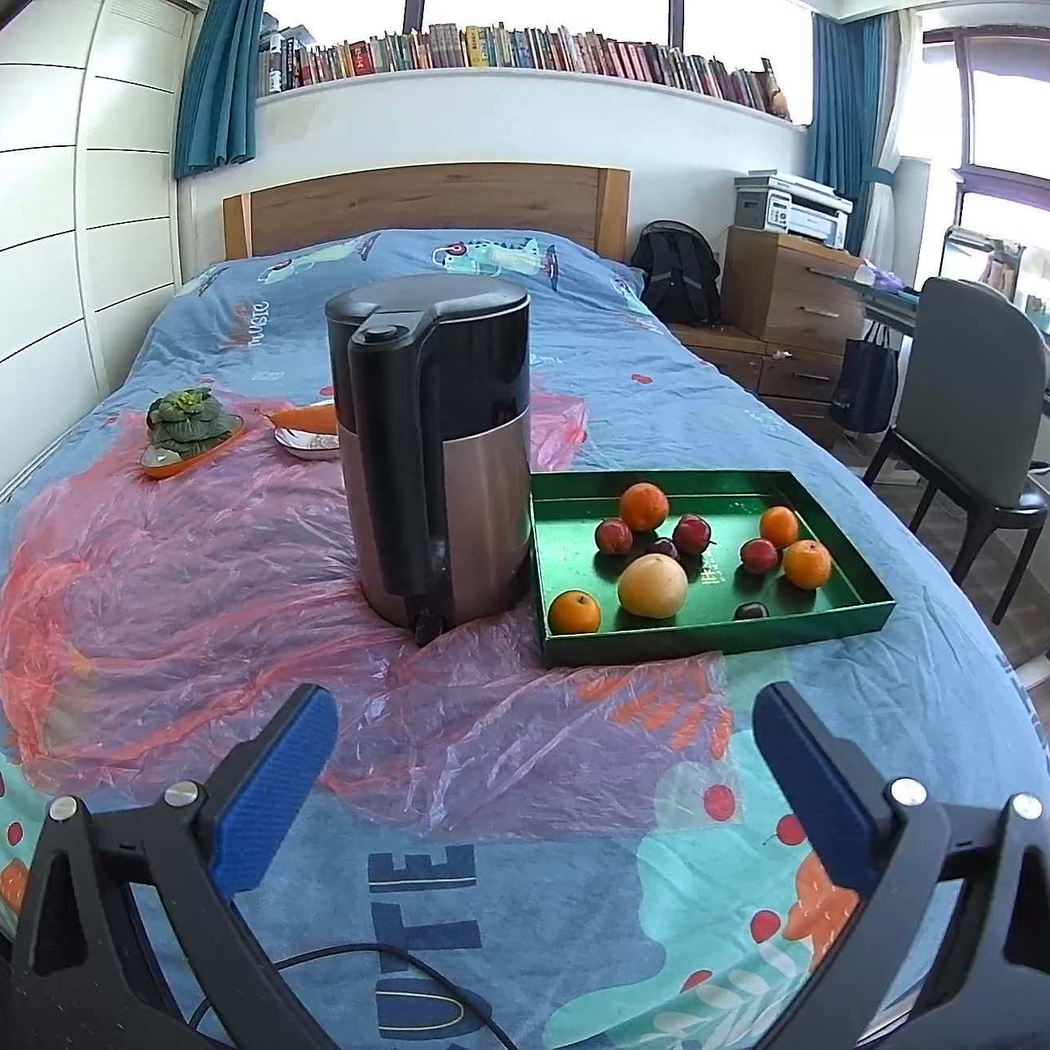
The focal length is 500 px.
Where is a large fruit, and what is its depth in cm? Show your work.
Position in the image: (653, 586)
Opposite edges: (616, 586), (687, 586)
Size in pixels = 687 - 616 = 71 px
Physical size ≈ 5.3 cm
Distance from the camera = focal length × physical size / size in pixels = 500 × 5.3 / 71 = 37.3 cm
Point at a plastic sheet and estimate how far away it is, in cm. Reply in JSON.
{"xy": [196, 582], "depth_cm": 37.1}
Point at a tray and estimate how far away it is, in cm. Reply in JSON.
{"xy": [721, 639], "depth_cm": 32.8}
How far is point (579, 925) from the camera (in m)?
0.194
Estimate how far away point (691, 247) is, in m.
1.585
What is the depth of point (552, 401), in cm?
69.1
